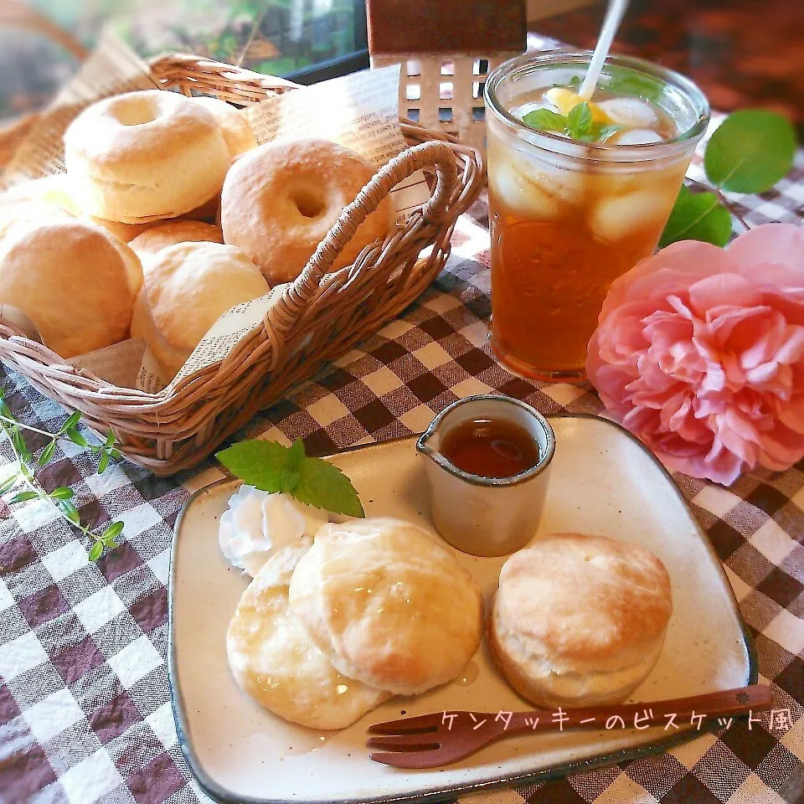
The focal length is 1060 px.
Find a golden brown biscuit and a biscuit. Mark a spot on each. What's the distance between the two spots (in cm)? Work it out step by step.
Golden brown biscuit: pixel (387, 605), depth ≈ 33.3 cm
Biscuit: pixel (290, 655), depth ≈ 33.7 cm
Offset in the image plane ≈ 3.5 cm
Depth offset = 33.7 - 33.3 = 0.4 cm
Total distance = √(offset in the image plane² + depth offset²) = √(3.5² + 0.4²) = 3.5 cm
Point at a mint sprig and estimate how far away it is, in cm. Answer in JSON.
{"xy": [292, 474], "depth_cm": 38.0}
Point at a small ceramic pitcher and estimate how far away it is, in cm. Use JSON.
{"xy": [478, 495], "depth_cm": 36.2}
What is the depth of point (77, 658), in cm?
36.6
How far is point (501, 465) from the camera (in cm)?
38.2
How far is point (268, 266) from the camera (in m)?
0.441
